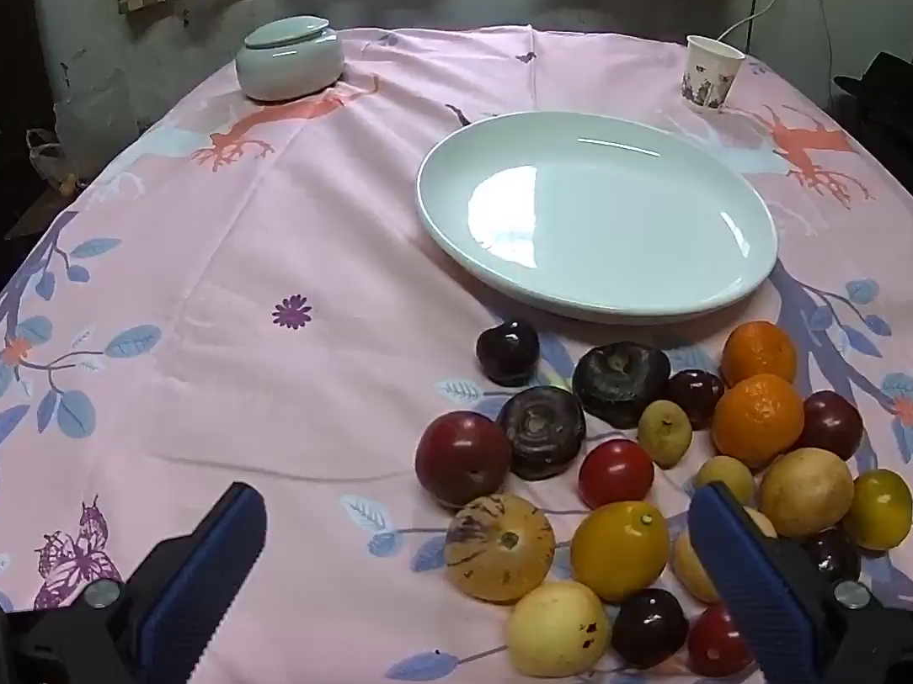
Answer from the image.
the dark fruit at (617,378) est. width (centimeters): 4.3
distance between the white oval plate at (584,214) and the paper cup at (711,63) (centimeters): 31.4
